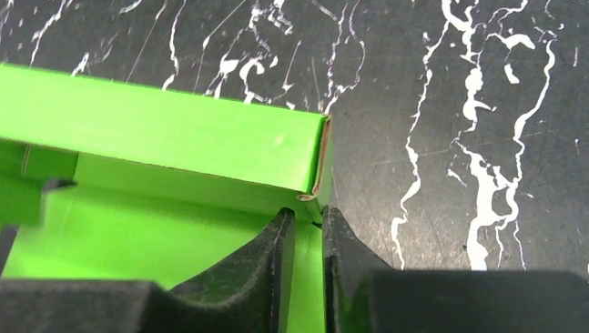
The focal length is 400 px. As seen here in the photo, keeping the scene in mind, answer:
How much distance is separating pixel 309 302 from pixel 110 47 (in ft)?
0.559

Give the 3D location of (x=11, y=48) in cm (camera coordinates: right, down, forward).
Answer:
(-15.4, -6.4, 22.8)

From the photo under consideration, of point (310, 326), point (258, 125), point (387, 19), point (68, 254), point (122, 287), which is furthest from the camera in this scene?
point (387, 19)

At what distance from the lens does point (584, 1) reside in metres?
0.200

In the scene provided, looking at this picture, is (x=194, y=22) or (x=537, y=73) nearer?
(x=537, y=73)

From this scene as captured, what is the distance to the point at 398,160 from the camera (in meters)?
0.188

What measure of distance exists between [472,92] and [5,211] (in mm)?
217

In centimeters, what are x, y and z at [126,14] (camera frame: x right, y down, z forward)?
(-9.2, -8.5, 22.7)

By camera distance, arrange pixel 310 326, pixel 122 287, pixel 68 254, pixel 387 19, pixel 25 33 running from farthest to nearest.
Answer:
pixel 25 33
pixel 387 19
pixel 68 254
pixel 310 326
pixel 122 287

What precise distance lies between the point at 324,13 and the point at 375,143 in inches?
3.11

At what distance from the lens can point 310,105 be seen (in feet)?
0.658

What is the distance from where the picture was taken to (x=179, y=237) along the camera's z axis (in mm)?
186

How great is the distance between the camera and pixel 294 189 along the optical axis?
105mm

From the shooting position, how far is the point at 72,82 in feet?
0.394

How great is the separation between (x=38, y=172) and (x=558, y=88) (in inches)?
9.77

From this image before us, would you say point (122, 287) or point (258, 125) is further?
point (258, 125)

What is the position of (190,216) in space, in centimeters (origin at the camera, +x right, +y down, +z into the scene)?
(-4.7, 2.3, 18.7)

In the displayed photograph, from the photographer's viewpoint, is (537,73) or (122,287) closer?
(122,287)

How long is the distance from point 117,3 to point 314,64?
0.118m

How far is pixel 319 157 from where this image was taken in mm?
108

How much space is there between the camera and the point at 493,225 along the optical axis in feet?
0.574

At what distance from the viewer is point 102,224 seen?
7.50 inches

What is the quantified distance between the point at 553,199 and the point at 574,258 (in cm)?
2.8
